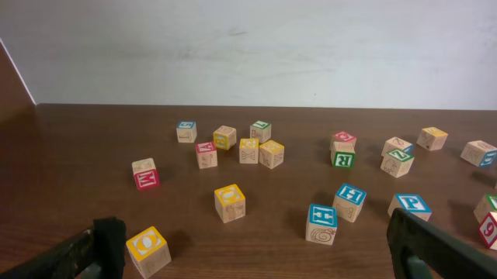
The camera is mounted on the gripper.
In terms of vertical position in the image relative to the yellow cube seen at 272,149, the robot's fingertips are further down.
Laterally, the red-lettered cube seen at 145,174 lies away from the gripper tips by 14.5 centimeters to the left.
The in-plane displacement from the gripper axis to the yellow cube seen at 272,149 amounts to 3.7 centimeters to the right and 11.7 centimeters down.
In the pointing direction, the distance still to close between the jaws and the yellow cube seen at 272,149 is 28.0 centimeters.
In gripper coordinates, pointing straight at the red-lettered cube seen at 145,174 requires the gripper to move down.
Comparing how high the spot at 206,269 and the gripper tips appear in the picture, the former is lower.
